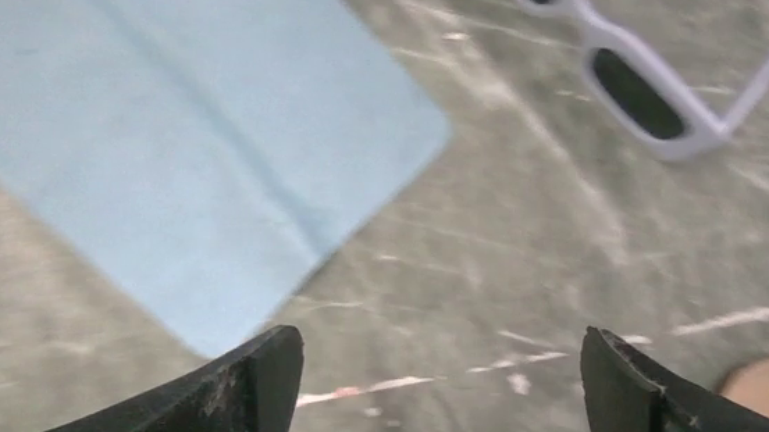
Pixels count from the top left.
- required lateral move for the light-blue cloth at (164, 84): Left
- TCP approach offset of the light-blue cloth at (164, 84): 10.6 centimeters
